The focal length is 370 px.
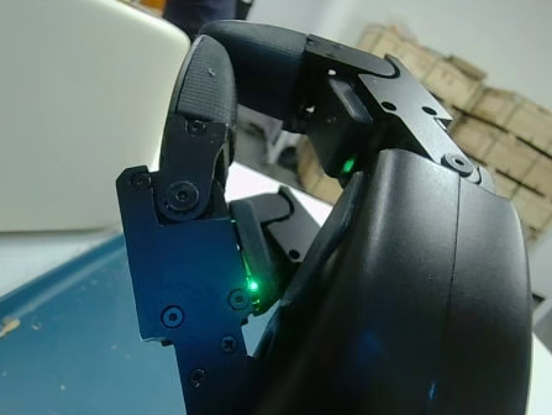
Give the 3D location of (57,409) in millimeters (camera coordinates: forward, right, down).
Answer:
(163, -101, 93)

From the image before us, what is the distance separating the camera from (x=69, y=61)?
22.2 centimetres

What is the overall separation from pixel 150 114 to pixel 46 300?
142 millimetres

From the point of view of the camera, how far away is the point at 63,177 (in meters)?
0.252

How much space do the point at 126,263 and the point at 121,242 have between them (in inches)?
0.82

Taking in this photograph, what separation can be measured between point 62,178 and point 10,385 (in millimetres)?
137

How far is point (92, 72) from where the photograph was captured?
0.766ft

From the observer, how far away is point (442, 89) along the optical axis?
3.052 metres

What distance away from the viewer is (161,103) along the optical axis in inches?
10.73

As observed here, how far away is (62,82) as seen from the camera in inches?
8.85

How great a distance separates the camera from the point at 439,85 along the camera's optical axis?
3.042 metres

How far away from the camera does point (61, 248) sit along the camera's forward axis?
0.849 ft

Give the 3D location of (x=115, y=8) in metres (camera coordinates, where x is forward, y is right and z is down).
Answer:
(0.225, -0.094, -0.116)

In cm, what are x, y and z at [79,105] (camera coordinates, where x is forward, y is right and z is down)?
(23.8, -12.4, -6.4)

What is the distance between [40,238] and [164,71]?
0.147m

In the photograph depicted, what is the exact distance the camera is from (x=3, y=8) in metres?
0.191

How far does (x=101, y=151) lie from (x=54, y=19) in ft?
0.272
